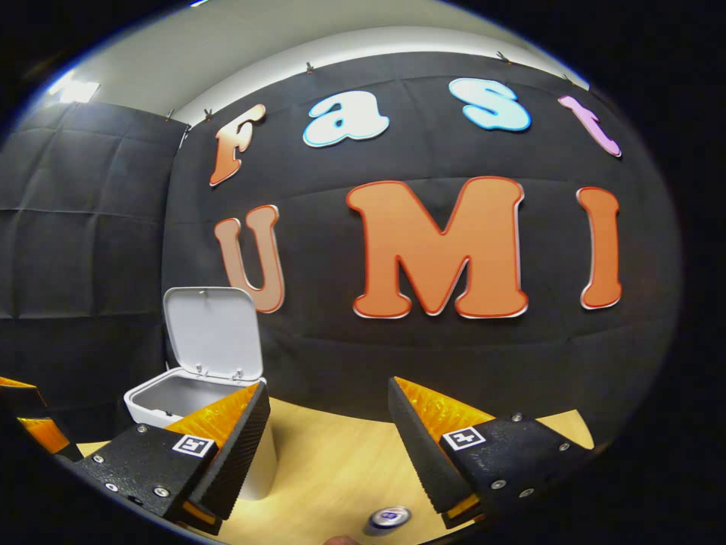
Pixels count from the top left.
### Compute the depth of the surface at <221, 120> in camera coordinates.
60.5 centimetres or so.

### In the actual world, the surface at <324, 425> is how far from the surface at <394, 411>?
Approximately 58.6 centimetres.

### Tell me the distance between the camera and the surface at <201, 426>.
It's about 7.2 centimetres away.

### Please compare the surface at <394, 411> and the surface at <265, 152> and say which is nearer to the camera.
It's the surface at <394, 411>.

